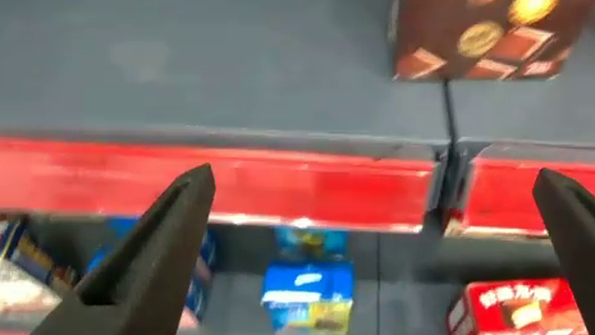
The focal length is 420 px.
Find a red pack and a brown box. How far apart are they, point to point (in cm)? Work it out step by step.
Red pack: pixel (512, 316), depth ≈ 46.9 cm
Brown box: pixel (490, 15), depth ≈ 19.7 cm
Gap in the image plane ≈ 25.4 cm
Depth gap = 46.9 − 19.7 = 27.2 cm
Straight-line distance = √(gap in the image plane² + depth gap²) = √(25.4² + 27.2²) = 37.2 cm
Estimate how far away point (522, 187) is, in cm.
20.6
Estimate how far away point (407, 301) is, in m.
0.593
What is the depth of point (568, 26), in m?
0.202
